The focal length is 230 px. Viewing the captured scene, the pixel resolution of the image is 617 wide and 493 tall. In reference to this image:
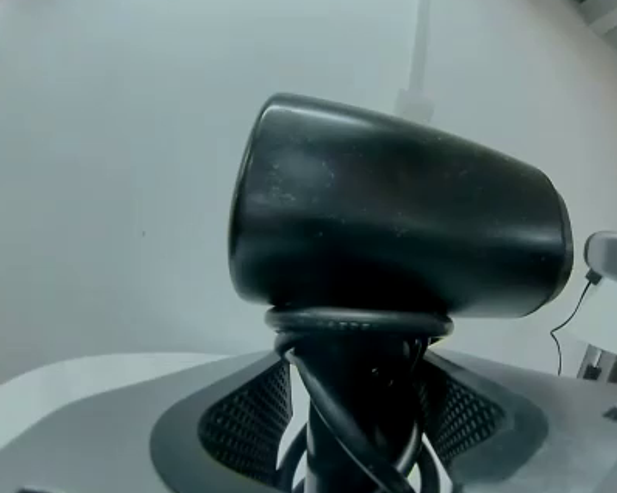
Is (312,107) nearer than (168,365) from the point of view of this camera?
Yes

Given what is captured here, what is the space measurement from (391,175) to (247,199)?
0.047 m

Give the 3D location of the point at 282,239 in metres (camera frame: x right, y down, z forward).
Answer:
(-0.008, -0.002, 0.075)

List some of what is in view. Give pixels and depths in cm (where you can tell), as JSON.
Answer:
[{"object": "wrapped handle", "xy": [354, 445]}, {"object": "barrel", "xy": [399, 213], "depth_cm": 7.1}]

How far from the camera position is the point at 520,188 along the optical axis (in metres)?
0.070

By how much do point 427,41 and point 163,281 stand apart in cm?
84.2

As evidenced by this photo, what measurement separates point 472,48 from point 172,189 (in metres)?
0.833

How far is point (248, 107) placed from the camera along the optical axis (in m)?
0.443

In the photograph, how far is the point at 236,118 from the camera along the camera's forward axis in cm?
44.5

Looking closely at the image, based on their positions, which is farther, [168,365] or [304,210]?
[168,365]

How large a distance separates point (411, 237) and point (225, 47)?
2.023 ft

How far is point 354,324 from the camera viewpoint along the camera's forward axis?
0.082 meters

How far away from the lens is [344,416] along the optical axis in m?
0.082

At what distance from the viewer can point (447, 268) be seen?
7.4 cm

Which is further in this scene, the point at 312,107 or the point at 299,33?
the point at 299,33

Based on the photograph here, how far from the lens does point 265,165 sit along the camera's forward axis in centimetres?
7.4

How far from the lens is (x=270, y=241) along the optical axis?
7.6 cm

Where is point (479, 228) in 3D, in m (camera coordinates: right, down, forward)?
(0.060, -0.006, 0.069)
